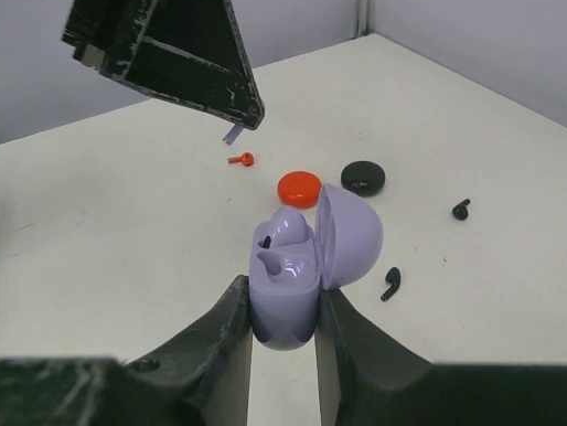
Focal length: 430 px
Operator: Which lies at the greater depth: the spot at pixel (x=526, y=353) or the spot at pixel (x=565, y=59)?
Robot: spot at pixel (x=565, y=59)
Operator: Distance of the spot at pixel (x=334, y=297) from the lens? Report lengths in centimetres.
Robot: 12.0
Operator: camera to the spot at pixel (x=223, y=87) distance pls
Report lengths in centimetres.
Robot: 22.0
